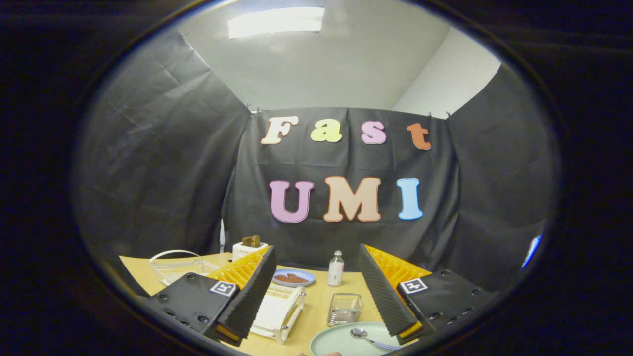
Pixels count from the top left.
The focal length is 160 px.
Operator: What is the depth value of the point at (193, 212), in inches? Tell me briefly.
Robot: The distance from the camera to the point at (193, 212) is 29.6 in.
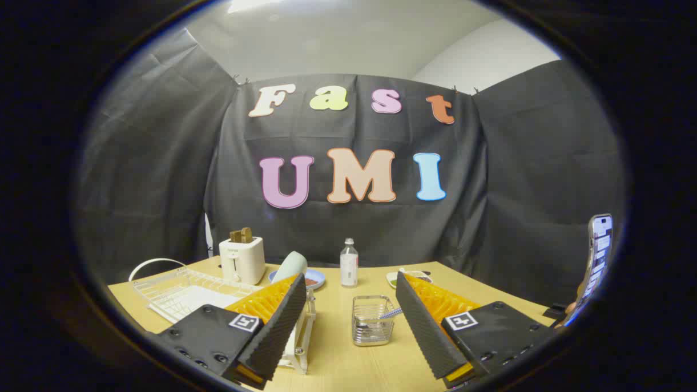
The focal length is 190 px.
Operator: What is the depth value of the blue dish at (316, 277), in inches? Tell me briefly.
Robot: The distance from the camera to the blue dish at (316, 277) is 25.9 in.
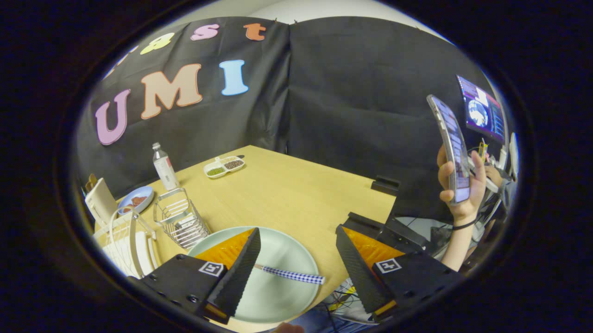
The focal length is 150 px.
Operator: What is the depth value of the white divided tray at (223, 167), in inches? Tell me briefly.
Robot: The distance from the camera to the white divided tray at (223, 167) is 22.6 in.
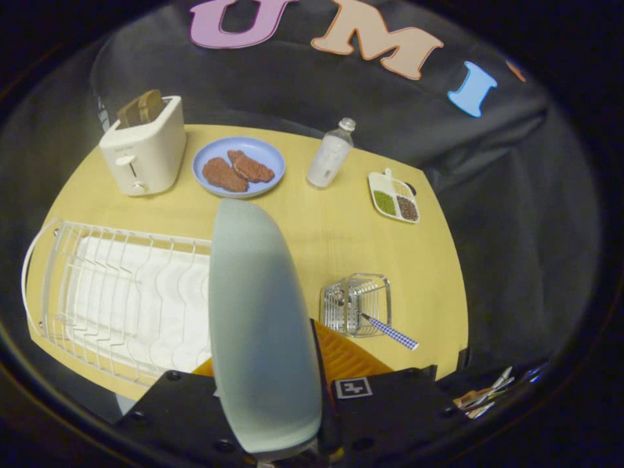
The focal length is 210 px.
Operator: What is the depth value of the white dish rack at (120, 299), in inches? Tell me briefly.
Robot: The distance from the camera to the white dish rack at (120, 299) is 8.8 in.
